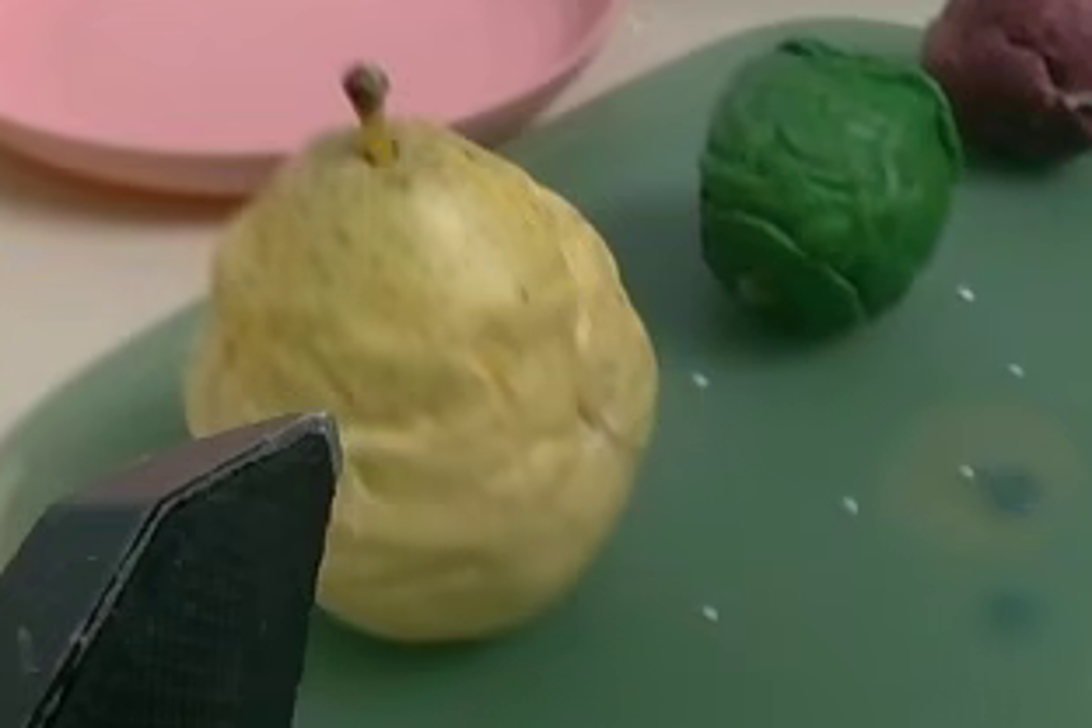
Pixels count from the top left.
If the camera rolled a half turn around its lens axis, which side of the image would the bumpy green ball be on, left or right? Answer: left
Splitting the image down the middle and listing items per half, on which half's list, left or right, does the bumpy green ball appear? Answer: right
